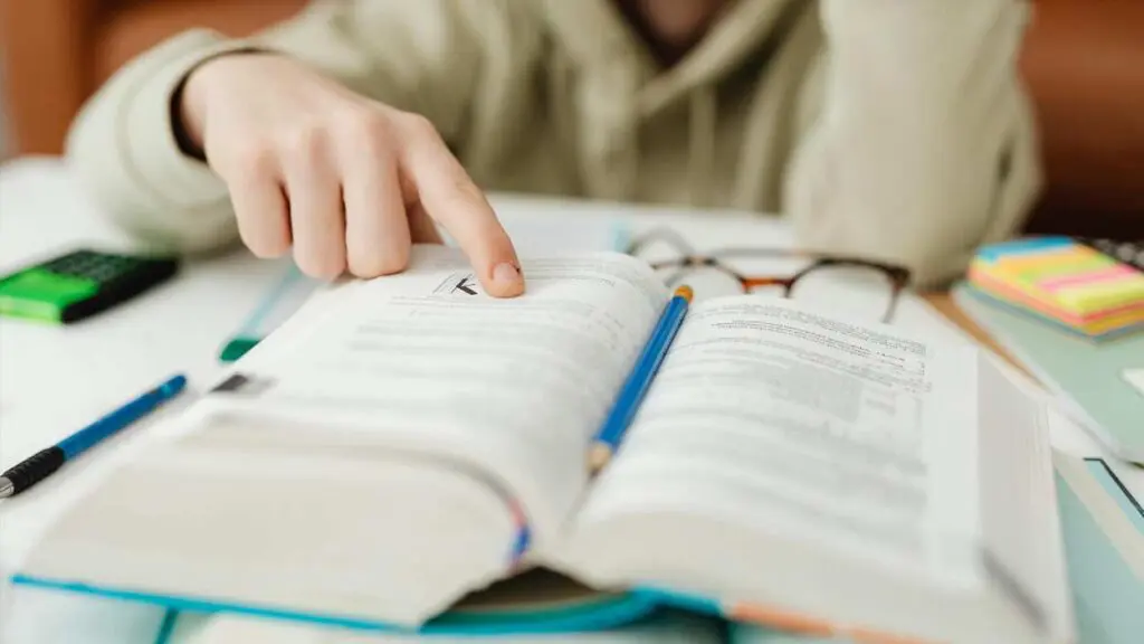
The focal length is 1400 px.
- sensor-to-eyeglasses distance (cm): 70.7
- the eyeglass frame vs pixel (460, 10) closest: eyeglass frame
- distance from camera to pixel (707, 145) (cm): 92.0
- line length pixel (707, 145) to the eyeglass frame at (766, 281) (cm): 28.9
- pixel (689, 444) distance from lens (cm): 42.2
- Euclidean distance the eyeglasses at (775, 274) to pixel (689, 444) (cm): 29.9
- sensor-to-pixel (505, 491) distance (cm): 40.2
